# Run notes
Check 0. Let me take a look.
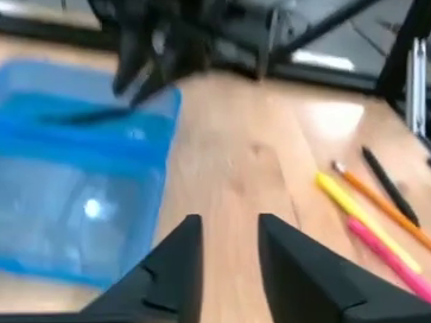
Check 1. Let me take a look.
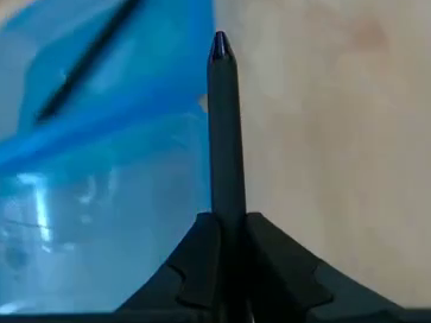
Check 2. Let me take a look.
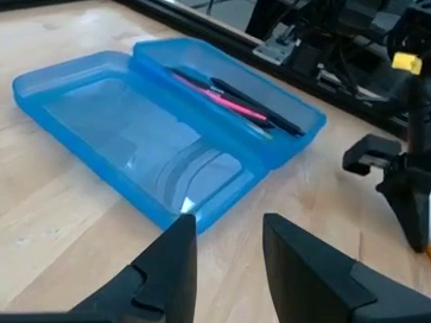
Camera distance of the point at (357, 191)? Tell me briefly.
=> The depth is 43 cm.
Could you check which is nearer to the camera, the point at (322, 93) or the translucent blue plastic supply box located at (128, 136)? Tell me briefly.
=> The closer one is the translucent blue plastic supply box located at (128, 136).
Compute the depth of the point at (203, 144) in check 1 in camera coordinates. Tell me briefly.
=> Around 21 cm.
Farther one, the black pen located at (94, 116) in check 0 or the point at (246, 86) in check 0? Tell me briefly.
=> I think the point at (246, 86) in check 0.
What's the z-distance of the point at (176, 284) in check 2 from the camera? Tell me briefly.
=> 7 cm.
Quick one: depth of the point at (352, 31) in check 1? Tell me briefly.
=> Depth: 19 cm.
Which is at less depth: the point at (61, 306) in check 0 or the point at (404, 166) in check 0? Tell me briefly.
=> The point at (61, 306) in check 0 sits closer.
